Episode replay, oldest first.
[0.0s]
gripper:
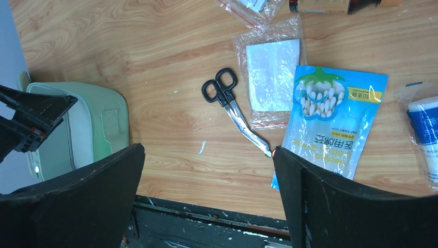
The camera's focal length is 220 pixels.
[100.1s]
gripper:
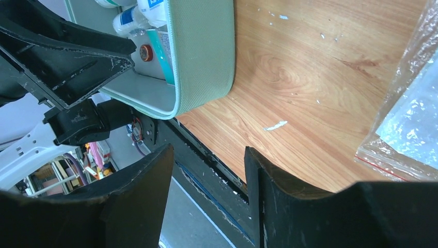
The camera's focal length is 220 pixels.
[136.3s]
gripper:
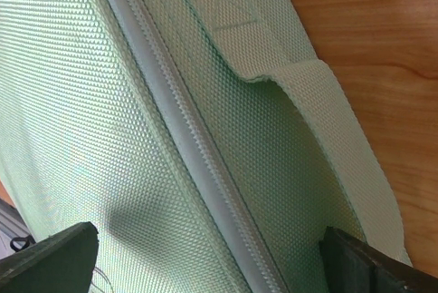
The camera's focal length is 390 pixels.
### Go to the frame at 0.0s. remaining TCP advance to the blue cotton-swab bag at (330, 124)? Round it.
0.08 meters

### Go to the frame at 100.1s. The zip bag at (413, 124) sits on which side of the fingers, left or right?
right

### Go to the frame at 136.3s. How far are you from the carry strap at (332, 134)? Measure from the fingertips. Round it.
0.06 meters

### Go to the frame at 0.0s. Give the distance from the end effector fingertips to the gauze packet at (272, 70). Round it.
0.18 meters

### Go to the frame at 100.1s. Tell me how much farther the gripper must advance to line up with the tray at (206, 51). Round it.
0.10 meters

